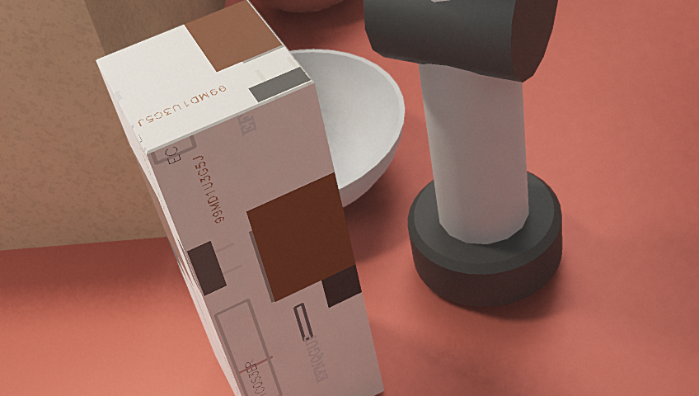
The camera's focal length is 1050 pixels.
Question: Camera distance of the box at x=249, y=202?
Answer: 42.1 centimeters.

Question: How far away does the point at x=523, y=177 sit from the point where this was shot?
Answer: 54.2 centimeters.

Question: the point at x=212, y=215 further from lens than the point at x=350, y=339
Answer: No.

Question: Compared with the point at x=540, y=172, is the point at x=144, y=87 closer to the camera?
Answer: Yes.

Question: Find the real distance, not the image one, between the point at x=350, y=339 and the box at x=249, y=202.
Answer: 11.3 centimeters.

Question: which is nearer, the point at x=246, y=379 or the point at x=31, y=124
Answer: The point at x=246, y=379.

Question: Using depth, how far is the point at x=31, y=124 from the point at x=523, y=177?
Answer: 27.4 centimeters.

